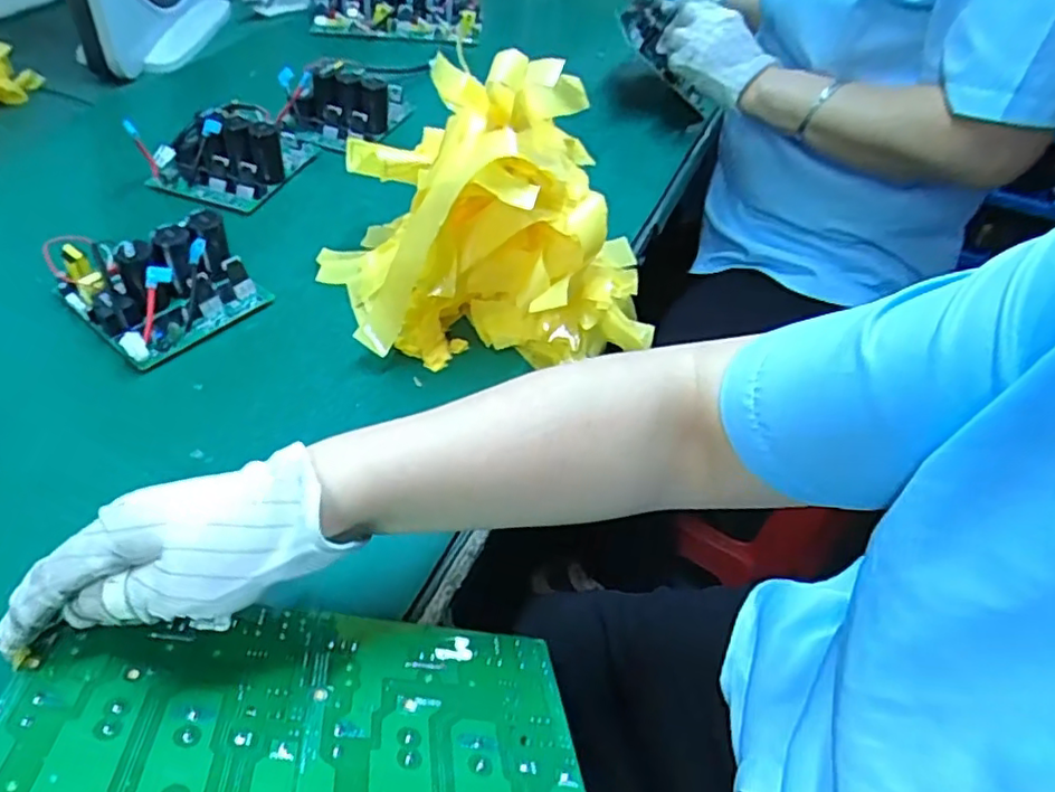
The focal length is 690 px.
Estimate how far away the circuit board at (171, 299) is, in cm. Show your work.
Endpoints: (62, 302), (221, 216)
Physical size ≈ 14.3 cm
Size in the image = sqrt((221 - 62)^2 + (302 - 216)^2) = 181 px
Depth = focal length * physical size / size in the image = 690 * 14.3 / 181 = 54.5 cm
